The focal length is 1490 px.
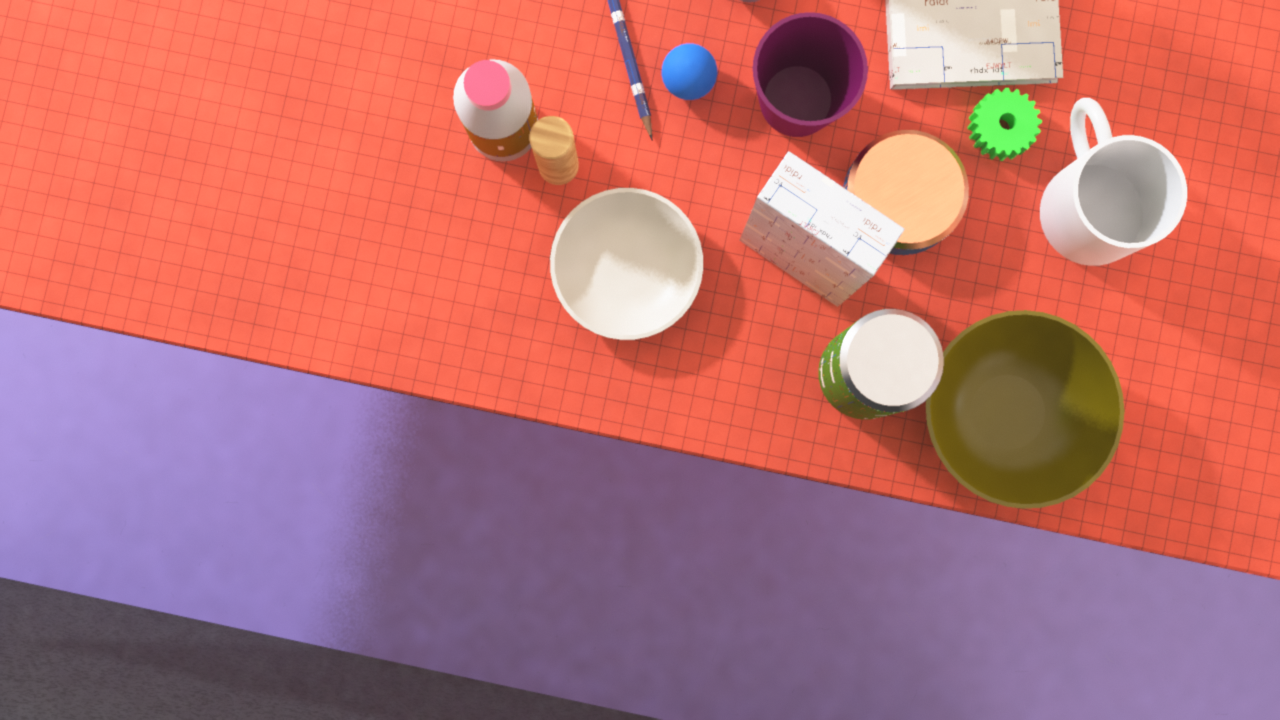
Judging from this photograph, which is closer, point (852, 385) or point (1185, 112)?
point (852, 385)

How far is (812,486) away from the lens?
5.804 ft

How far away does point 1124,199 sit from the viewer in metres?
1.07

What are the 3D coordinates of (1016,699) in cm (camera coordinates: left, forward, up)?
(-44.2, 174.9, -39.9)

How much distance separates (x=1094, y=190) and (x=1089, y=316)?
3.57 inches

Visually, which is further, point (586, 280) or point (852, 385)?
point (586, 280)

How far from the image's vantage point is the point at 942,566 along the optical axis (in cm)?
176.2

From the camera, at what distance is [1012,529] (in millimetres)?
1765

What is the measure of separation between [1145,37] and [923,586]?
843 millimetres

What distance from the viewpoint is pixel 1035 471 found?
1.04 meters

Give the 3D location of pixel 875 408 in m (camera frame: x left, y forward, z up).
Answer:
(-0.149, 0.943, -0.031)

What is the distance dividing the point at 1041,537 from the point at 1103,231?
773 millimetres

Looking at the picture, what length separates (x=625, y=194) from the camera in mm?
1051

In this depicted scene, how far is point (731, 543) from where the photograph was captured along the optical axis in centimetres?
176.4

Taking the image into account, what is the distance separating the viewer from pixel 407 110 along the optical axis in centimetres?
107.9

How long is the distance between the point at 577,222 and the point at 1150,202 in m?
0.41

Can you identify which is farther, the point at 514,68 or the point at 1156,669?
the point at 1156,669
